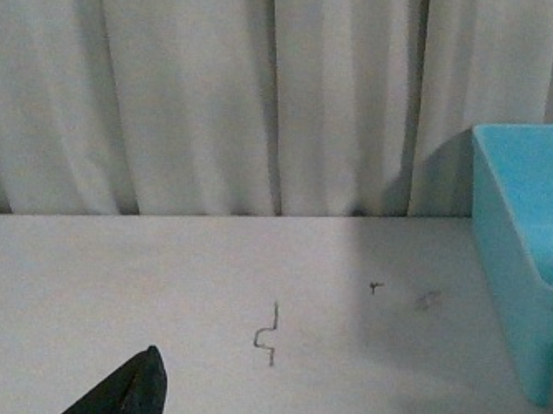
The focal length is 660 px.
the surface at 207,396 distance to camera (centimetres) ... 45.3
depth reading for the surface at 358,313 (centimetres) ... 51.4
depth of the surface at 485,80 (centimetres) ... 53.3
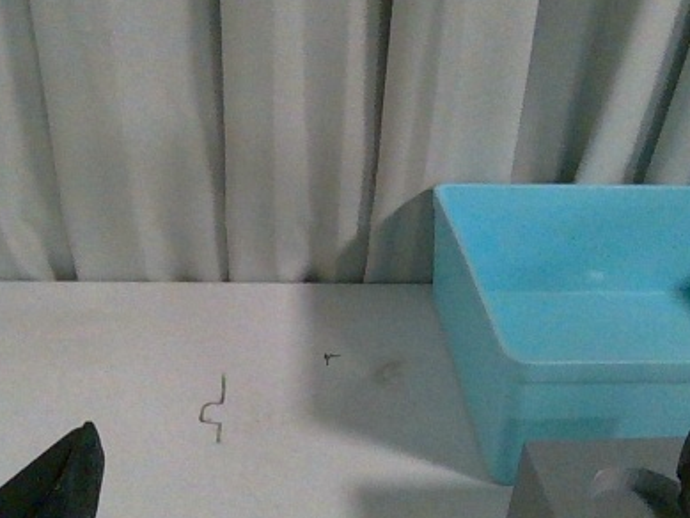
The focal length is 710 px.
the surface at 133,116 distance to camera (centimetres) ... 53.6
depth reading for the surface at 637,467 (centimetres) ... 34.4
depth of the surface at 424,456 (centimetres) ... 46.0
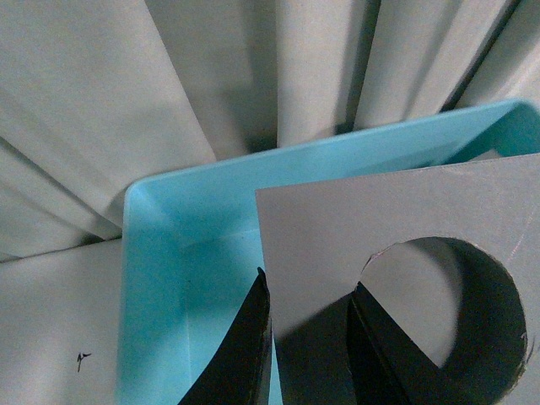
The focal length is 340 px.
the surface at 450,58 distance to camera (centimetres) ... 21.7
depth reading for the surface at 45,198 (centimetres) ... 25.8
depth of the surface at 237,23 (centimetres) ... 18.5
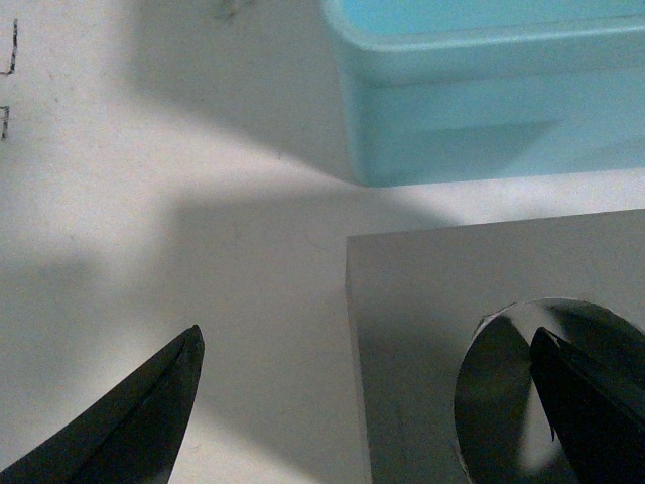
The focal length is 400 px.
the surface at 50,362 distance to camera (centimetres) ... 17.5
depth reading for the surface at 115,436 (centimetres) ... 6.6
depth of the surface at 140,162 (centimetres) ... 19.6
